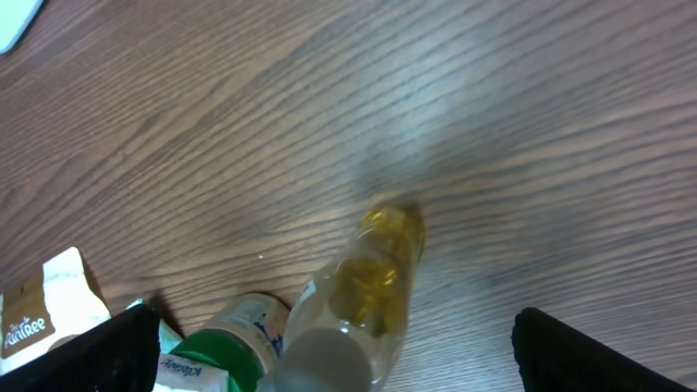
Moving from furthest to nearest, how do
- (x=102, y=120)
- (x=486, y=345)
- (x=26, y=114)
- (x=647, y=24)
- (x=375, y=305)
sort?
(x=26, y=114) → (x=102, y=120) → (x=486, y=345) → (x=647, y=24) → (x=375, y=305)

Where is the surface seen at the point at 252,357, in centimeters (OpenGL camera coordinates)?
(-5.7, -10.0, -21.5)

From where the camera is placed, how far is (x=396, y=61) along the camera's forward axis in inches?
8.94

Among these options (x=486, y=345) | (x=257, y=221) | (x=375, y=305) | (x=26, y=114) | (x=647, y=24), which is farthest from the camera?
(x=26, y=114)

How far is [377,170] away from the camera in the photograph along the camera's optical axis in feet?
0.792

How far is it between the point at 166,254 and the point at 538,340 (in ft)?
0.966

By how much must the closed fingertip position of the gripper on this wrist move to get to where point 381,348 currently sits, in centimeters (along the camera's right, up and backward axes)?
(1.2, -1.7, -2.2)

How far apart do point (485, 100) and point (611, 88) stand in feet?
0.223

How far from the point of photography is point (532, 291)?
0.228 meters

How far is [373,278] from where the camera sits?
140 millimetres

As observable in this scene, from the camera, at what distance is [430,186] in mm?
234

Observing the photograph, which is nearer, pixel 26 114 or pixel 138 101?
pixel 138 101

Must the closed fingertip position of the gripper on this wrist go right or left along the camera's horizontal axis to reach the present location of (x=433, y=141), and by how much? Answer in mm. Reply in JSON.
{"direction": "right", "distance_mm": 58}

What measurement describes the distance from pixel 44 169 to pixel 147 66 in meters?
0.151

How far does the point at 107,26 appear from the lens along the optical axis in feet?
0.918

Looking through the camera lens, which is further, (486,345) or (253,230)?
(253,230)

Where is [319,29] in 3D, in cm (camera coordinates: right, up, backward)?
(-1.7, 11.0, -23.7)

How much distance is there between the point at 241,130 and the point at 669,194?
0.901ft

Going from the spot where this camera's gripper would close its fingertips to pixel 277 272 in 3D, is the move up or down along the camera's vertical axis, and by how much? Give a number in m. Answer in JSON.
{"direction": "down", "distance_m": 0.026}

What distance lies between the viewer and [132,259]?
0.310m

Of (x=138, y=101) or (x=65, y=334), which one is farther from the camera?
(x=65, y=334)

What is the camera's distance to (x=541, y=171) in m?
0.215

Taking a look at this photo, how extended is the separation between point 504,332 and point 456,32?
0.198 meters

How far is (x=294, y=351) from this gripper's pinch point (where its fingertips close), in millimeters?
21

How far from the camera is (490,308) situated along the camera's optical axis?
236mm

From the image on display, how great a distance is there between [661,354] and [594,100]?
160 mm

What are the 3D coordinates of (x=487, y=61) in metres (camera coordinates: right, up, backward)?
(0.086, 0.080, -0.213)
